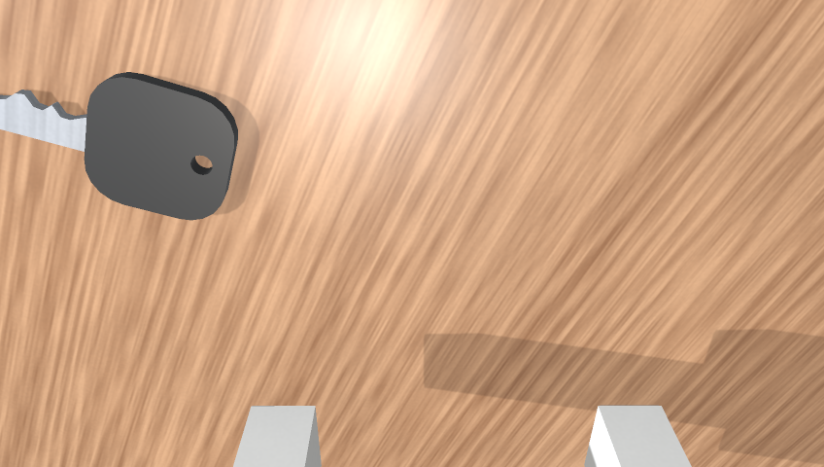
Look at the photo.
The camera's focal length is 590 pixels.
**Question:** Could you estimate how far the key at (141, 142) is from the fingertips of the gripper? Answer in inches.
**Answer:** 3.2 inches

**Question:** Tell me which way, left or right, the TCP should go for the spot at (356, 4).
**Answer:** left

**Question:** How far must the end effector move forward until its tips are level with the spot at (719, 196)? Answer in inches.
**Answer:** 1.1 inches

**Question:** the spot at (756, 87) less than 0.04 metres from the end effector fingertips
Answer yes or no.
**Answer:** no

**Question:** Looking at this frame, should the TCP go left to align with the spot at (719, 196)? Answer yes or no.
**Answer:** no

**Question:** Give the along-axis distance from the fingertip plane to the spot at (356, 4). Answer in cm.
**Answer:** 2.6 centimetres

